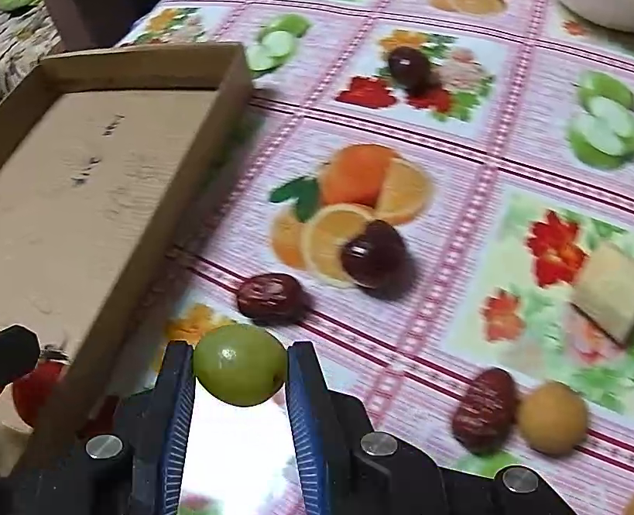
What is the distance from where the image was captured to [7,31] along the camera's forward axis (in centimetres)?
169.7

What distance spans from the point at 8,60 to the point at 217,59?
1728 mm

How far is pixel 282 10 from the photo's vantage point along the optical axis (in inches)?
14.40

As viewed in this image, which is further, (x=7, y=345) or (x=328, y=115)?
(x=328, y=115)

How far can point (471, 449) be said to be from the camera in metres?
0.163

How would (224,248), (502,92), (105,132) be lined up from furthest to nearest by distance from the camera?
(105,132) → (502,92) → (224,248)

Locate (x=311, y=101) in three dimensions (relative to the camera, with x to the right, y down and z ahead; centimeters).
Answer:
(-0.2, -10.1, 29.8)

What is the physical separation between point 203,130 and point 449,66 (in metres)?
0.167

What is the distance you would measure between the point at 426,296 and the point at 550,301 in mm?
57

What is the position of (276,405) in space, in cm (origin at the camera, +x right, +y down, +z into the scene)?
(-1.5, 6.1, 19.0)

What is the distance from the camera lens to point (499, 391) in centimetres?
16.2

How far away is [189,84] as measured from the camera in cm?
32.2

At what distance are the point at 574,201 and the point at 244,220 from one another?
0.571 ft

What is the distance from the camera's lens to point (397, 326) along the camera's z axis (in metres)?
0.202

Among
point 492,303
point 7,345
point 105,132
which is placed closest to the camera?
point 7,345

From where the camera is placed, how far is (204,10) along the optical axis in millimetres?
396

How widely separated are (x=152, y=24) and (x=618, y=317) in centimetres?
45.0

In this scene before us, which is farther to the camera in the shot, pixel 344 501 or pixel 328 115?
pixel 328 115

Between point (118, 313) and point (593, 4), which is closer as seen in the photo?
point (118, 313)

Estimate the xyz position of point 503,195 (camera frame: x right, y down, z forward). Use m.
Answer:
(0.096, -0.030, 0.229)

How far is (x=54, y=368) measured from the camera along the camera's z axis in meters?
0.182

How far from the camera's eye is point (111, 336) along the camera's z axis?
0.203 meters

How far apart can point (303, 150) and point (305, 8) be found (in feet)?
0.560
